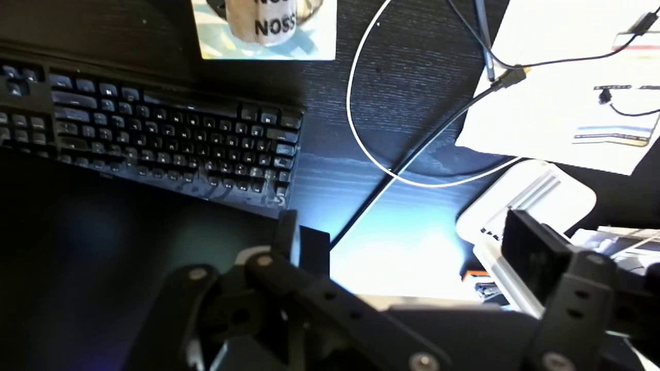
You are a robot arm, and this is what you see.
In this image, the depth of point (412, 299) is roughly 722 mm.
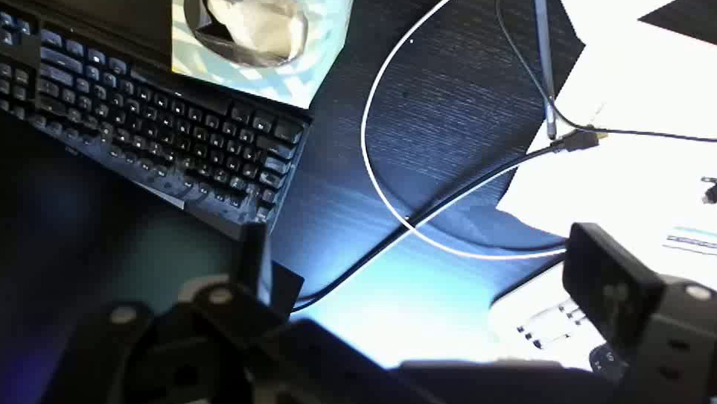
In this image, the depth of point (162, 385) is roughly 110 mm.
